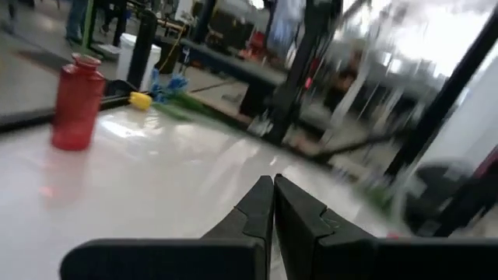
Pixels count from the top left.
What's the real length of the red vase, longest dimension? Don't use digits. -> fourteen centimetres
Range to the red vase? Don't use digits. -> thirty-four centimetres
